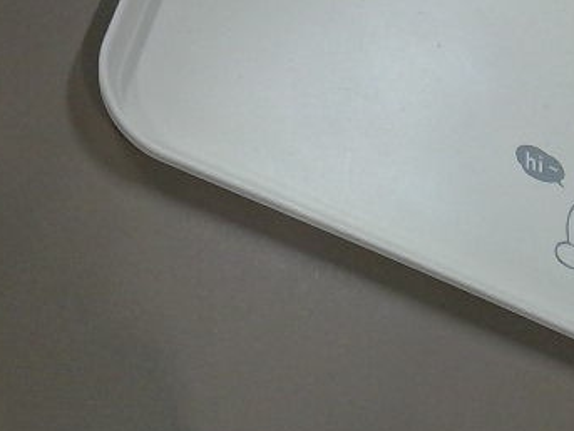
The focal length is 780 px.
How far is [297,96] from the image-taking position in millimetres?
323

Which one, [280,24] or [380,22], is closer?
[280,24]

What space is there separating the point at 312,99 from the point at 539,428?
16.7 cm

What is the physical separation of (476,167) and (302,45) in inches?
3.74

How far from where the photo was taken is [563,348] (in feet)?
1.133

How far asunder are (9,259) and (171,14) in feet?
0.387

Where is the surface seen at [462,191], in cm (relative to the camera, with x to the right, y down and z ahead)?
(7.6, -1.0, 34.5)

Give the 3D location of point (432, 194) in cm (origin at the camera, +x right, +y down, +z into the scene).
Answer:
(6.2, -0.9, 33.7)

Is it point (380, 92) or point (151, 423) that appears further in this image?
point (380, 92)

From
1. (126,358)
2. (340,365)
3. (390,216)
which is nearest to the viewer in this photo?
(126,358)

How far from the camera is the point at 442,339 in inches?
12.57

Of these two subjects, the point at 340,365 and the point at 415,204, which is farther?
the point at 415,204

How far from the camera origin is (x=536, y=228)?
1.172ft

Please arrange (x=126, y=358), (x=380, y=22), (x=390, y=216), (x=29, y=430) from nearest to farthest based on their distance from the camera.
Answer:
(x=29, y=430) → (x=126, y=358) → (x=390, y=216) → (x=380, y=22)

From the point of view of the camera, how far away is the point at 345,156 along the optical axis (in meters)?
0.324

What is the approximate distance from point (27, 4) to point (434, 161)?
178 millimetres

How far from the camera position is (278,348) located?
0.943 feet

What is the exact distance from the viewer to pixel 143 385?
26.2 centimetres

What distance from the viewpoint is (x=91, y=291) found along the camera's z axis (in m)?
0.264

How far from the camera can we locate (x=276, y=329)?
289mm

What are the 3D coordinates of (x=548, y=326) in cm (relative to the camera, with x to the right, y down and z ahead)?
(11.2, 4.8, 33.9)

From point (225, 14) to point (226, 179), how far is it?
0.075 metres

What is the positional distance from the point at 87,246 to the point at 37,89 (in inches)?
2.37
